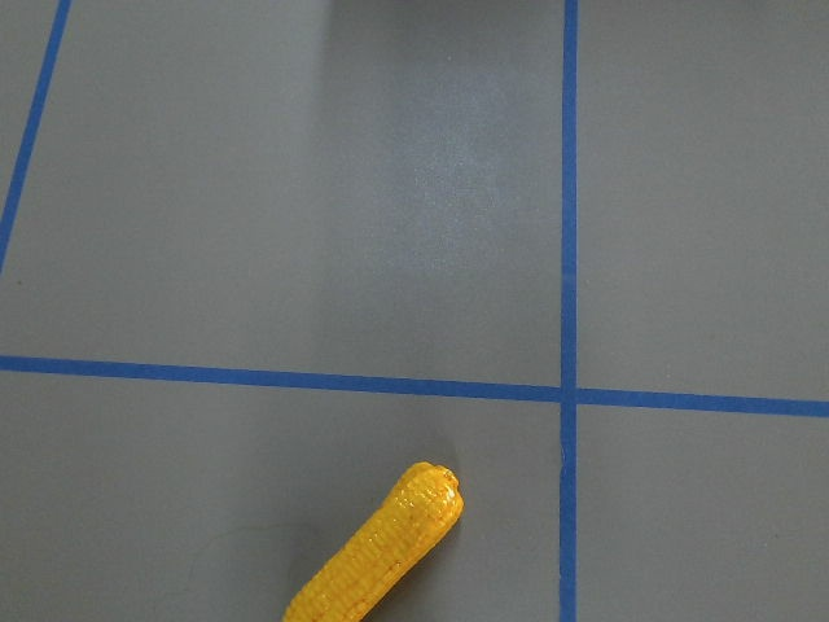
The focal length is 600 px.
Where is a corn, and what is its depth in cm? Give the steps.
Location: (421, 508)
Endpoints: (353, 534), (401, 576)
Size in pixels = sqrt((401 - 353)^2 + (576 - 534)^2) = 64 px
Real size: about 3.5 cm
Distance = focal length * real size / size in pixels = 600 * 3.5 / 64 = 32.8 cm
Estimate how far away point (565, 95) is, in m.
0.436
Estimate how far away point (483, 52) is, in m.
0.448
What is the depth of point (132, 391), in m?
0.395
